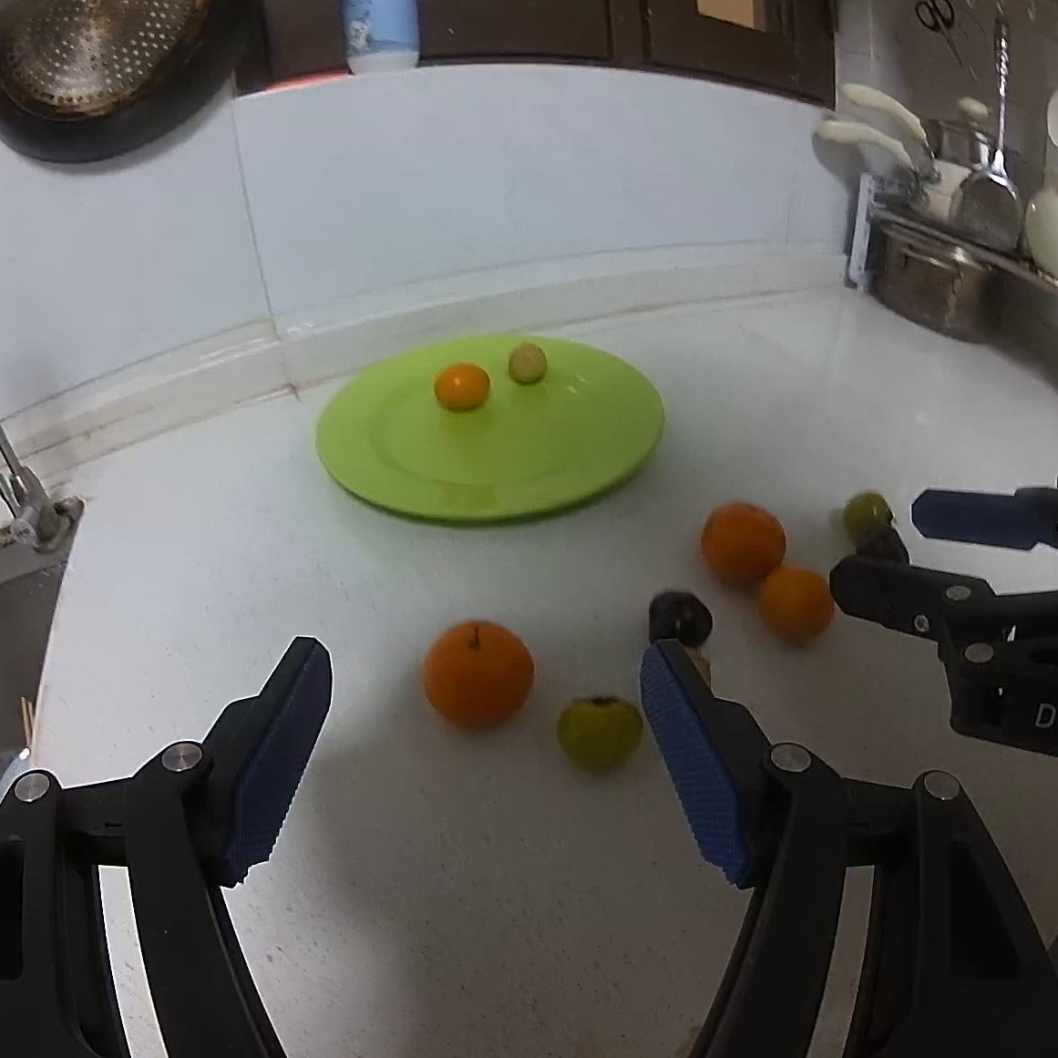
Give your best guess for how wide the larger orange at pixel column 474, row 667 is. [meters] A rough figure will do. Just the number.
0.04
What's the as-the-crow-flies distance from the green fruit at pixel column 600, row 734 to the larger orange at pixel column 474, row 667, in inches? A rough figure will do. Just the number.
2
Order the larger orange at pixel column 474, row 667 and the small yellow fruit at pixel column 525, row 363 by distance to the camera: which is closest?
larger orange
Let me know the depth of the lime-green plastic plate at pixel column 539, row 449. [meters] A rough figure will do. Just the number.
0.33
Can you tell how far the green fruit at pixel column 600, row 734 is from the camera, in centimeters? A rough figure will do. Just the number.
17
